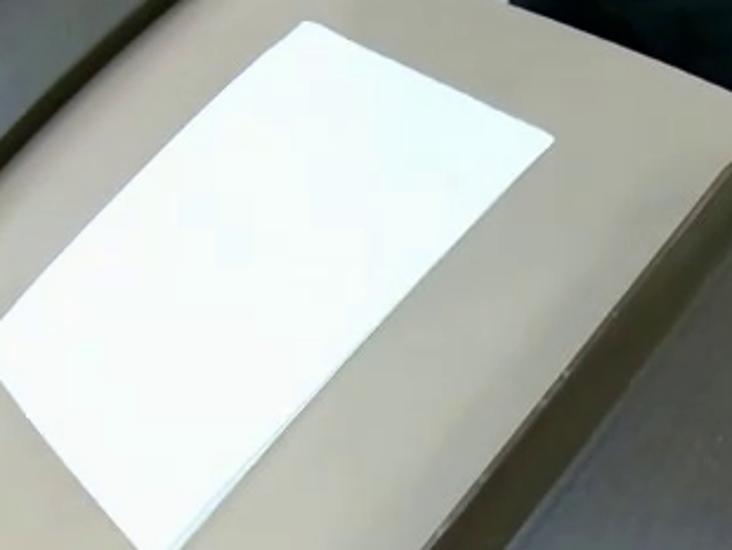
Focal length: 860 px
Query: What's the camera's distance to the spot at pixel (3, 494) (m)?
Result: Roughly 0.436 m from the viewpoint.
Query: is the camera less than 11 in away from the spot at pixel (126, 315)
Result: no
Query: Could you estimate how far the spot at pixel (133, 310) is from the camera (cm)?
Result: About 47.4 cm from the camera.
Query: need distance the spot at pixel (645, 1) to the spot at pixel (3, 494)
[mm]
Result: 551 mm
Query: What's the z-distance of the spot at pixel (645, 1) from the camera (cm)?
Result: Close to 60.7 cm.
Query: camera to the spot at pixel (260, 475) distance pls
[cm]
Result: Around 39.0 cm.
